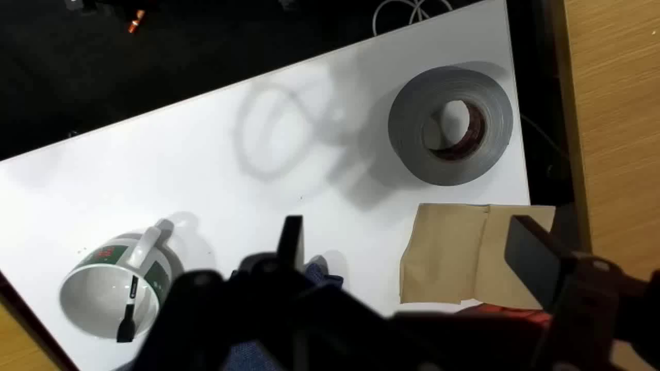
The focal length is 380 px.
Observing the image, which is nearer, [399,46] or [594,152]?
[399,46]

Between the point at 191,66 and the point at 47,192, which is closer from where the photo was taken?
the point at 47,192

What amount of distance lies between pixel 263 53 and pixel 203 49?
0.192 metres

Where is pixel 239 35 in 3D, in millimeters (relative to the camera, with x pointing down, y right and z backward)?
(-492, -302, -1225)

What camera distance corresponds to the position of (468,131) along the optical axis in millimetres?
527

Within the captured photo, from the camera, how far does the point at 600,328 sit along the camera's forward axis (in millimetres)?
83

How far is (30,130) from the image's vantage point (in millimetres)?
1283

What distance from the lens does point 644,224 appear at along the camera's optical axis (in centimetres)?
57.2

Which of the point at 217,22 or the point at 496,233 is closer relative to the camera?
the point at 496,233

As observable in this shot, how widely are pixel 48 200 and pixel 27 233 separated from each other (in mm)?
62

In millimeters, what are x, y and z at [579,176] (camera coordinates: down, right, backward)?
(-15, 351, -540)

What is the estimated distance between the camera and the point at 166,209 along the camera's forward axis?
1.725 feet

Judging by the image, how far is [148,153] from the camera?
1.619 feet

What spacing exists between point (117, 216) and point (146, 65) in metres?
0.897

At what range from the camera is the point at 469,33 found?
47.5 centimetres

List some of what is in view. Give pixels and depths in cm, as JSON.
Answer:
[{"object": "grey tape roll", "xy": [450, 170], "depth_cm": 49.7}]

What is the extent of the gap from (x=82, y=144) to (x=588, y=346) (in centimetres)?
55.5

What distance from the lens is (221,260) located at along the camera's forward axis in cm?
56.7
